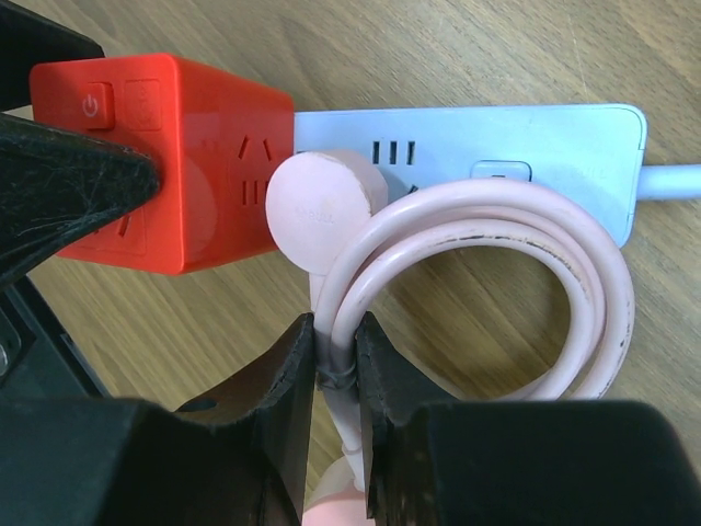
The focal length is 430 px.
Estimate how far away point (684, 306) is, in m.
0.14
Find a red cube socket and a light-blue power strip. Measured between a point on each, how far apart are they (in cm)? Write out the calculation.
Red cube socket: at (165, 164), depth ≈ 11.5 cm
Light-blue power strip: at (493, 164), depth ≈ 13.5 cm
Gap in the image plane ≈ 9.4 cm
Depth gap = 13.5 − 11.5 = 2.0 cm
Total distance = √(gap in the image plane² + depth gap²) = √(9.4² + 2.0²) = 9.6 cm
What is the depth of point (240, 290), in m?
0.22
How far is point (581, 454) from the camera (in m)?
0.03
